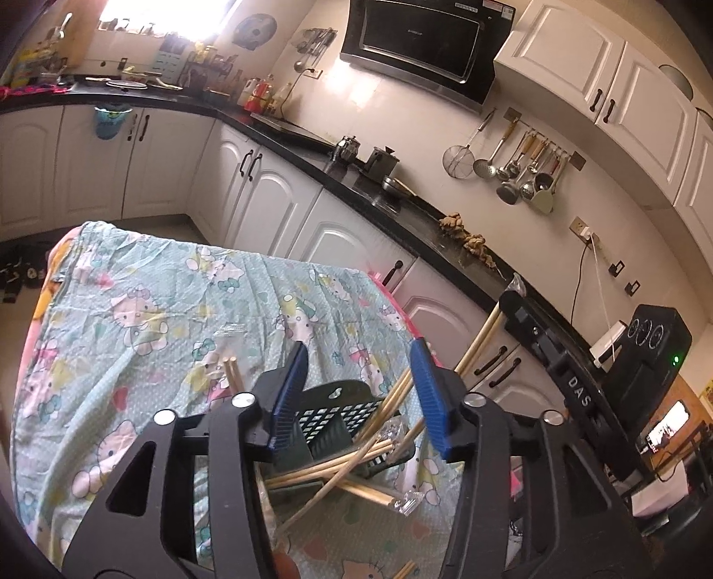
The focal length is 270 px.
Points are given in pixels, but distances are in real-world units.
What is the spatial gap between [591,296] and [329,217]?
120.2cm

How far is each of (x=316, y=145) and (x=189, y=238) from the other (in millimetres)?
815

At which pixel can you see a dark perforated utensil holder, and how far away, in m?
(332, 421), 0.268 m

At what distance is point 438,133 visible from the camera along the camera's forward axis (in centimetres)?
113.3

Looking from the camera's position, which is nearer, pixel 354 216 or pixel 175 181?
pixel 354 216

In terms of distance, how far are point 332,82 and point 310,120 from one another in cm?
28.4

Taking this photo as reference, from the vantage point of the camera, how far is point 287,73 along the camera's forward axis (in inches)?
56.46

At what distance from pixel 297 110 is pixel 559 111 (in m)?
1.477

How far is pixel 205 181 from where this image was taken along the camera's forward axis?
1.196m

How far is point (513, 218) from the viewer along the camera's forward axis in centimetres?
105.9

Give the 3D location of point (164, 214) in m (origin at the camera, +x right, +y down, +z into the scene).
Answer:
(-1.072, -0.386, 1.228)

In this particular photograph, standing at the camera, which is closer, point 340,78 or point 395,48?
point 395,48

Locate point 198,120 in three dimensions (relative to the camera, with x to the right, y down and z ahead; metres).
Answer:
(-0.772, -0.799, 1.008)

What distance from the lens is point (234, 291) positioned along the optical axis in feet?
1.504

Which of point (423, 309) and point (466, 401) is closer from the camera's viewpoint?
point (466, 401)

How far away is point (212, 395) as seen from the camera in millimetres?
291

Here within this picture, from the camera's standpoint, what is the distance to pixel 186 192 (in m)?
1.261

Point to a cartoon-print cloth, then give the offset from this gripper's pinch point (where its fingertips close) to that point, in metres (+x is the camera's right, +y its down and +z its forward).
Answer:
[156,311], offset (-0.298, 0.007, 0.199)

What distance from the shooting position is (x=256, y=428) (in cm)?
7.2

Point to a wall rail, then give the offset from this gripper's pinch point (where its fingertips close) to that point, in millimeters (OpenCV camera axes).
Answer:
(543, 136), offset (849, -704, 762)
